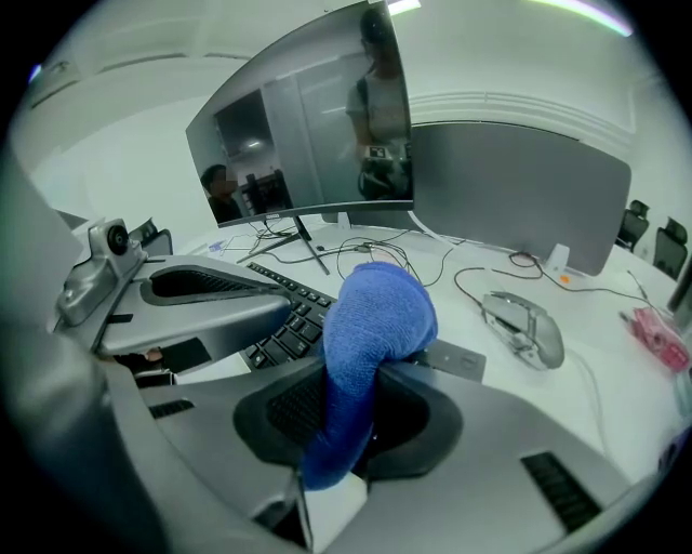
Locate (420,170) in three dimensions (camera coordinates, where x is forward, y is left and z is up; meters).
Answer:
(0.295, -0.150, 0.229)

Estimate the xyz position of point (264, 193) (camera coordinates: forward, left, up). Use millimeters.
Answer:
(339, 204, 203)

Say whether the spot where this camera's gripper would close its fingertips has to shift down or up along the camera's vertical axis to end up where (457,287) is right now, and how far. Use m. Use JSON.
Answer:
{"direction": "up", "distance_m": 0.039}

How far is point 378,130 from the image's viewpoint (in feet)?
0.619

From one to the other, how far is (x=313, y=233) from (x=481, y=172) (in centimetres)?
47.4

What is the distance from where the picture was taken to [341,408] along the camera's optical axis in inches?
3.30

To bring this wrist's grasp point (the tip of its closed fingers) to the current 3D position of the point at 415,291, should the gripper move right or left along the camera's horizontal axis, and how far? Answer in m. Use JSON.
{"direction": "right", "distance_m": 0.045}

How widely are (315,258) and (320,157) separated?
0.658 feet

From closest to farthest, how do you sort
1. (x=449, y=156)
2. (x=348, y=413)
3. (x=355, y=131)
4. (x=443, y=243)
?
(x=348, y=413) → (x=355, y=131) → (x=449, y=156) → (x=443, y=243)

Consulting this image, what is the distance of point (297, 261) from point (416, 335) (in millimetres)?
328

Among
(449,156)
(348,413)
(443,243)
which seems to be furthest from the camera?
(443,243)

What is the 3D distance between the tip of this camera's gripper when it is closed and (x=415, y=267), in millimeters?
223

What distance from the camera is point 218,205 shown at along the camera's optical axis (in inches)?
16.26

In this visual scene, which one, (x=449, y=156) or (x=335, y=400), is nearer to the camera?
(x=335, y=400)

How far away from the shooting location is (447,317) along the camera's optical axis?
18.6 cm

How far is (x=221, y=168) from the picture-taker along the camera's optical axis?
33.6 cm

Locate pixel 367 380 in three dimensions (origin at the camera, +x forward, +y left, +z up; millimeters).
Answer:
(84, -10, -58)

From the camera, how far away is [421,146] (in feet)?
0.860

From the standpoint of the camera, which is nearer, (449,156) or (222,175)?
(449,156)

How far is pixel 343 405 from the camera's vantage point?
8.3 cm

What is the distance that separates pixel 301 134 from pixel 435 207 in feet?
1.015

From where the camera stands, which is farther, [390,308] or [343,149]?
[343,149]

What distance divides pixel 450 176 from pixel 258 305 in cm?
37.7

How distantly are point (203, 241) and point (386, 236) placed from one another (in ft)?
3.805

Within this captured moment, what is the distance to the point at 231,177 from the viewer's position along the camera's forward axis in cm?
34.5

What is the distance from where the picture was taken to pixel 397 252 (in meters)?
0.328

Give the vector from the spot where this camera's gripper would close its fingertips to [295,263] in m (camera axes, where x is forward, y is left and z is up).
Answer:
(0.254, 0.115, 0.086)
